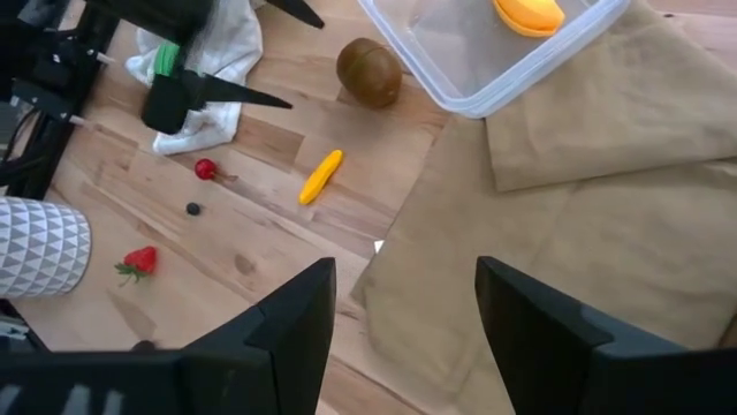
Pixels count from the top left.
1. To push the brown cloth at [623, 236] off the farther of the photo's left and right edges, which side of it do I poke, right or left?
right
2. Turning the image 90 degrees counterclockwise, in which half would the strawberry at [136, 266] land, top or bottom?
bottom
3. If you stood in front of the camera facing into its lens, which hand would be on the side of the red berry at [205, 167]: left or right?
right
